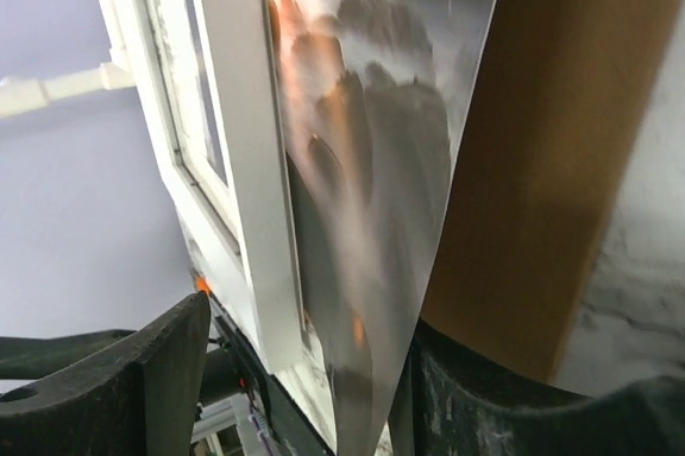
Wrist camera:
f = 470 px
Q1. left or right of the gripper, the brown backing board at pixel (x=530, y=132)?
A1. right

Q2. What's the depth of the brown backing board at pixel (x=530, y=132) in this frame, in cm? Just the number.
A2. 9.7

